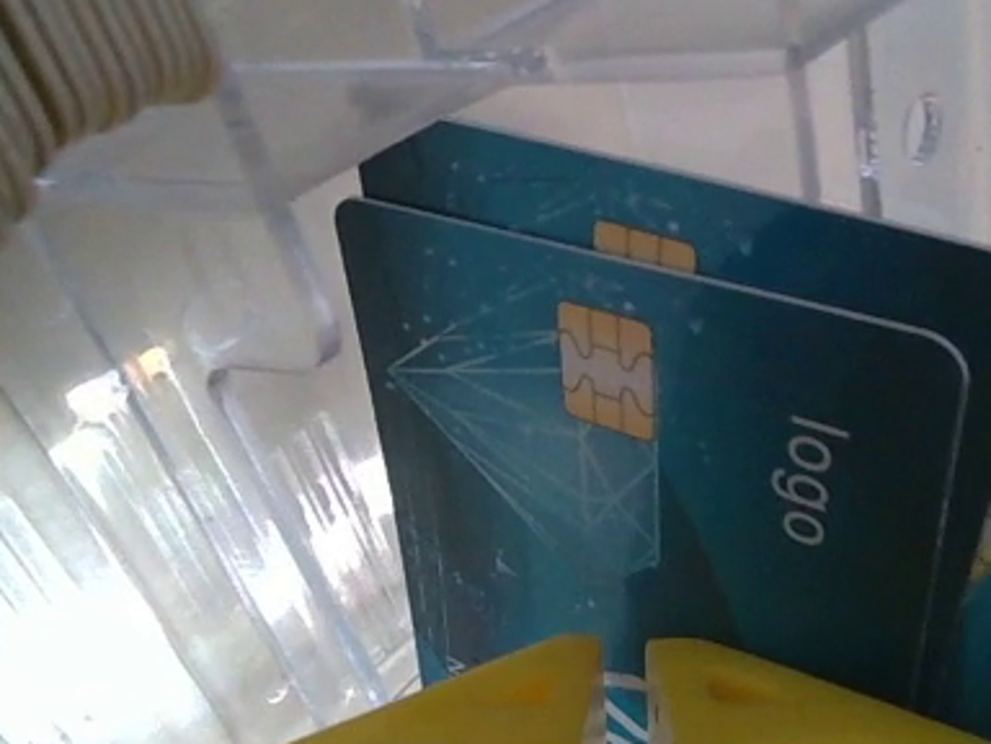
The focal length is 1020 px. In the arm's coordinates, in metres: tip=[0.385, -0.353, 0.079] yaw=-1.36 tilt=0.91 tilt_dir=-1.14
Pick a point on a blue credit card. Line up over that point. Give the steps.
Blue credit card: at (483, 463)
Where the gripper would land: (274, 506)
Offset right in the picture ≈ -0.008 m (measured in the arm's xy plane; from this camera angle, the point appears right of the landing spot)
Offset up in the picture ≈ 0.022 m
Picture right, in the arm's axes = (cos(yaw), sin(yaw)) = (cos(-1.36), sin(-1.36)) = (0.209, -0.978)
Picture up, in the arm's axes = (-sin(yaw), cos(yaw)) = (0.978, 0.209)
Move = offset right * picture right + offset up * picture up = -0.008 * (0.209, -0.978) + 0.022 * (0.978, 0.209) = (0.020, 0.012) m
Target = tip + move = (0.385, -0.353) + (0.020, 0.012) = (0.405, -0.341) m
Distance to move = sqrt(0.020^2 + 0.012^2) = 0.023 m
Lined up already (within 0.02 m)? 0.023 >= 0.02, so no
